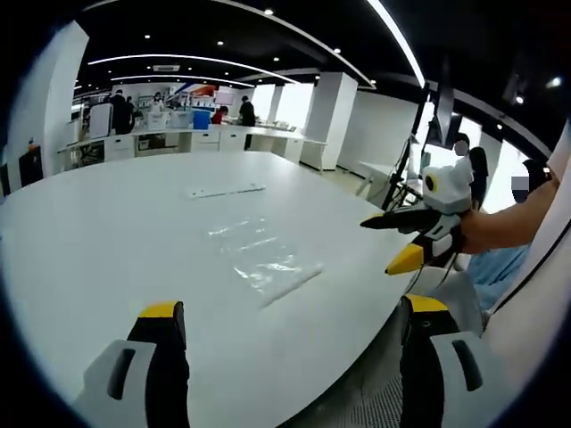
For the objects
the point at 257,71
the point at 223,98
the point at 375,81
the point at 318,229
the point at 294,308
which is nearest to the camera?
the point at 294,308

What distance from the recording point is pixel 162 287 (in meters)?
0.24

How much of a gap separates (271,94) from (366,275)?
682.6cm

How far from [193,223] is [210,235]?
0.07 metres

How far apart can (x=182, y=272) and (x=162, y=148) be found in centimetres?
470.1

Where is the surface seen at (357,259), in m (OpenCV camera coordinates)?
(0.165, 0.113, 0.436)

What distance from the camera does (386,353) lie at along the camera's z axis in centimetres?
20.4

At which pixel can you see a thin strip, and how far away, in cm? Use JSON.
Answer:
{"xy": [226, 190], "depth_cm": 61.2}

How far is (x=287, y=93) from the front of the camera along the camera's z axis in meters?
5.28

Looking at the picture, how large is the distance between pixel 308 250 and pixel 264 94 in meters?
7.04

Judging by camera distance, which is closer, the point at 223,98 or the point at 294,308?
the point at 294,308

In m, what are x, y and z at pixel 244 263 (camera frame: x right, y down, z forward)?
(-0.090, 0.096, 0.350)

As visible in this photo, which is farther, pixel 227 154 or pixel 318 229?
pixel 227 154

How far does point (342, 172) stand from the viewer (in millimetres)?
4775

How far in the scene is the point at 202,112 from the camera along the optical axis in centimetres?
203.0

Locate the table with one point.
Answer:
(98, 232)

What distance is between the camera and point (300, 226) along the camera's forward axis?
516 mm

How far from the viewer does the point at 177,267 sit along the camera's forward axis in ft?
0.95

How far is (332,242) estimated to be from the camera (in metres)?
0.48

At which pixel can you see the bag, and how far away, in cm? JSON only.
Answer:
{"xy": [263, 258], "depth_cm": 37.7}
